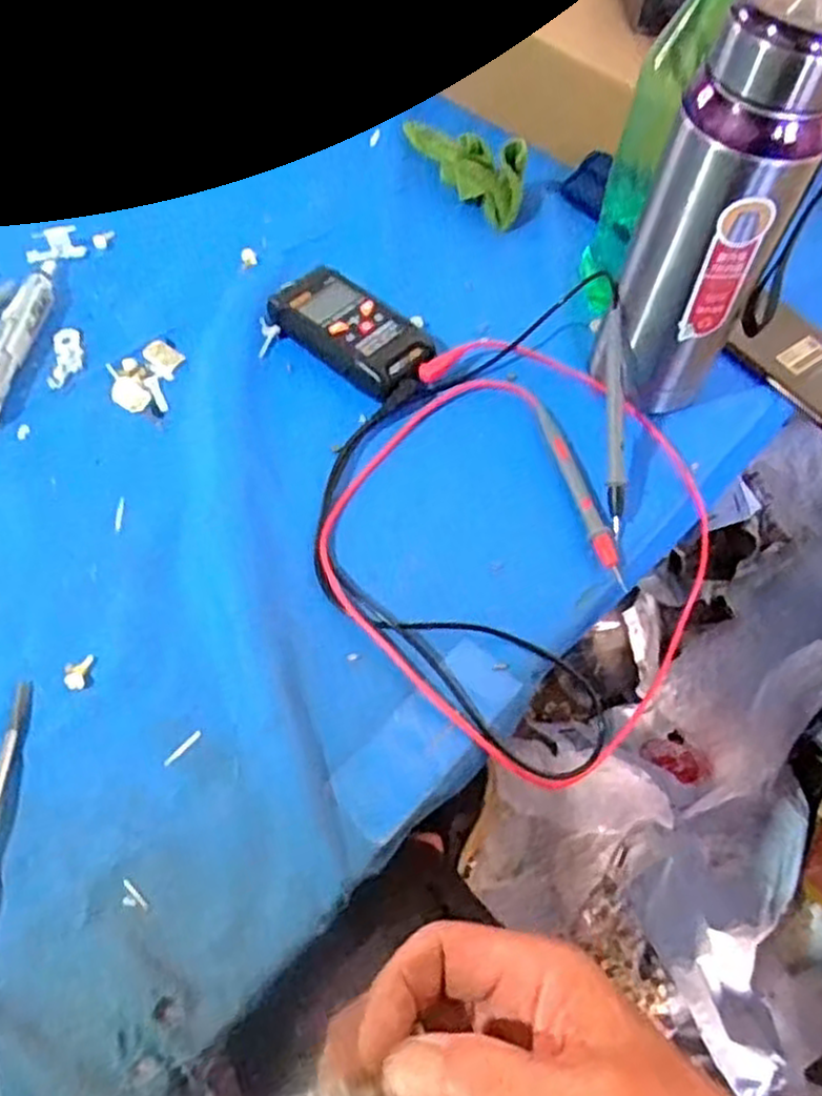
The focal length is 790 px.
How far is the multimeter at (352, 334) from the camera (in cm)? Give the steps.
Edge pixels: (282, 287), (416, 379)
Real size ≈ 11.3 cm
Size in the image = √((416 − 282)² + (379 − 287)²) = 163 px
Depth = focal length × real size / size in the image = 790 × 11.3 / 163 = 54.8 cm
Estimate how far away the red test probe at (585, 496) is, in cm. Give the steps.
Edge pixels: (541, 402), (624, 590)
Real size ≈ 13.0 cm
Size in the image = √((624 − 541)² + (590 − 402)²) = 206 px
Depth = focal length × real size / size in the image = 790 × 13.0 / 206 = 49.9 cm
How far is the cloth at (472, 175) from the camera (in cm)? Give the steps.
Edge pixels: (402, 131), (527, 153)
Real size ≈ 10.5 cm
Size in the image = √((527 − 402)² + (153 − 131)²) = 127 px
Depth = focal length × real size / size in the image = 790 × 10.5 / 127 = 65.3 cm
